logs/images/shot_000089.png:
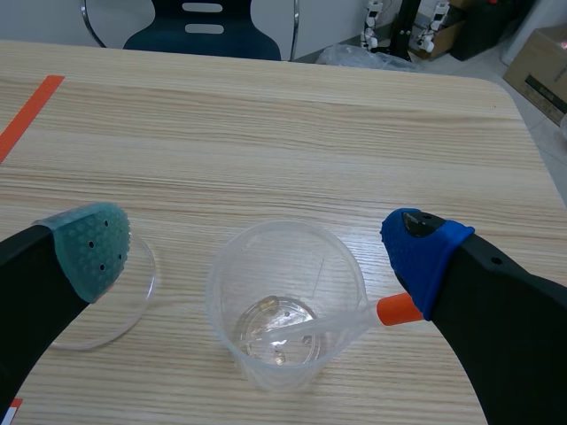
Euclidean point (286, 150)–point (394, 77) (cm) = 19.0
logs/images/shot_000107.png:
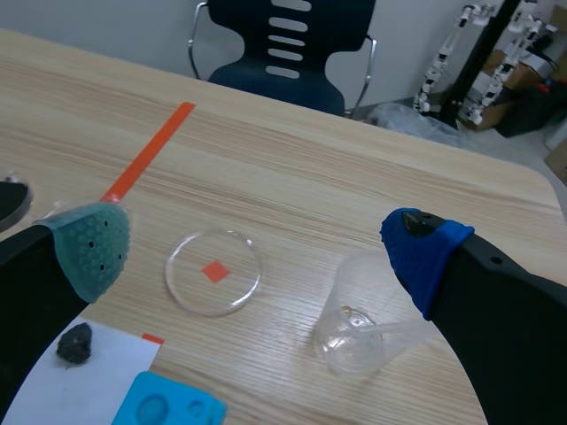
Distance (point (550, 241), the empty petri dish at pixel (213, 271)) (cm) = 41.4
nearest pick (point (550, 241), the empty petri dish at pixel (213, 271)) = empty petri dish at pixel (213, 271)
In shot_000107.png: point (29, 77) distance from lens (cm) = 49.1
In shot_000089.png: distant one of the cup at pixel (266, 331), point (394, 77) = point (394, 77)
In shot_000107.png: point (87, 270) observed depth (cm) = 9.6
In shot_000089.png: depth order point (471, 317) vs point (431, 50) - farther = point (431, 50)
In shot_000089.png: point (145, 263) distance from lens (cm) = 26.8
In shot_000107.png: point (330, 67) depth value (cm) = 150.9
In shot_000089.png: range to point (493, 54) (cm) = 194.2
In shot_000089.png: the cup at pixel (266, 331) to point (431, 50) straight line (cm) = 178.2
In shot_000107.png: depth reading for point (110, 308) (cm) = 30.5
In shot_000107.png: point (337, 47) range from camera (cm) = 101.0
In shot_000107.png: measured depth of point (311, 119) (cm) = 51.7
